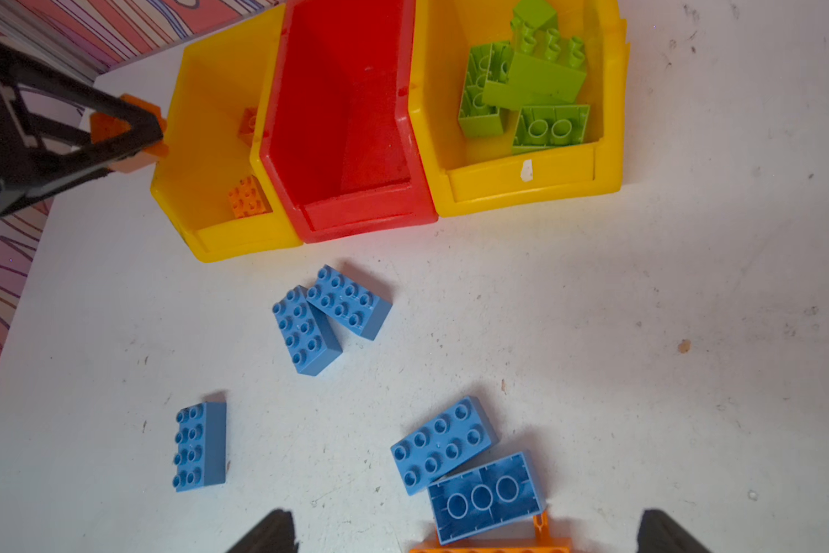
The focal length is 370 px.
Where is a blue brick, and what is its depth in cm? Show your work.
Location: (491, 496)
Edge pixels: (434, 513), (535, 482)
Size in pixels = √((535 - 434)² + (513 - 482)²) = 106 px
Real size ≈ 6.4 cm
Depth = focal length × real size / size in pixels = 370 × 6.4 / 106 = 22.3 cm
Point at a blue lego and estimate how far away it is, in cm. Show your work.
Location: (201, 420)
Edge pixels: (177, 446), (225, 447)
Size in pixels = √((225 - 177)² + (447 - 446)²) = 48 px
Real size ≈ 4.0 cm
Depth = focal length × real size / size in pixels = 370 × 4.0 / 48 = 30.8 cm
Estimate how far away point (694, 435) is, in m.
0.208
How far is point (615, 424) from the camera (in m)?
0.223
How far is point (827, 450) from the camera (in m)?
0.188
